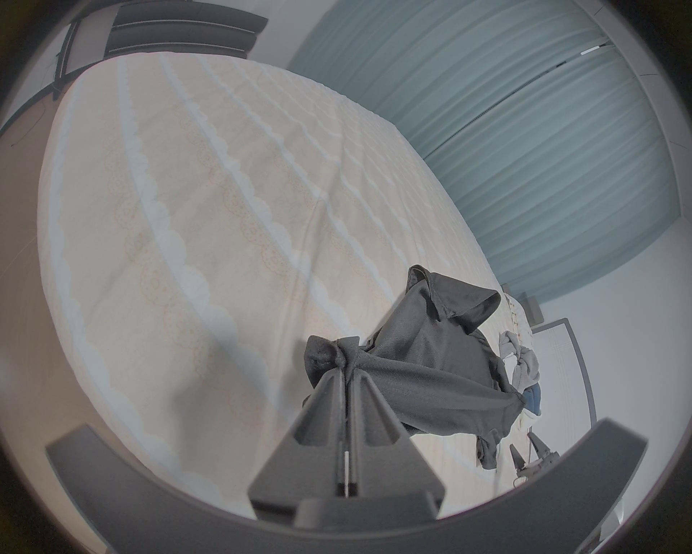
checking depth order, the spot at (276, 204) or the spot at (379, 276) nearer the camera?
the spot at (276, 204)

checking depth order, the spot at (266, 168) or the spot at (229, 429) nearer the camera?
the spot at (229, 429)

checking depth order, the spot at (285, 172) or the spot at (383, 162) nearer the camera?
the spot at (285, 172)

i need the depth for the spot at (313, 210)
That's 18.1 centimeters.

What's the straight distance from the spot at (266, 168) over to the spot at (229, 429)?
It comes to 20.9 centimeters.

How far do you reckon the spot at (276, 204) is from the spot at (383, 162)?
Roughly 34.9 centimeters in a straight line.

